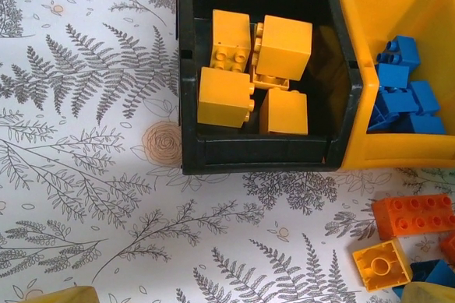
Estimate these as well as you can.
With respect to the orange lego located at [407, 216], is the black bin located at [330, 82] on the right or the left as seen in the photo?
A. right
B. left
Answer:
B.
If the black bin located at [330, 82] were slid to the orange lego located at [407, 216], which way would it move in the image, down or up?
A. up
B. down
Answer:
B.
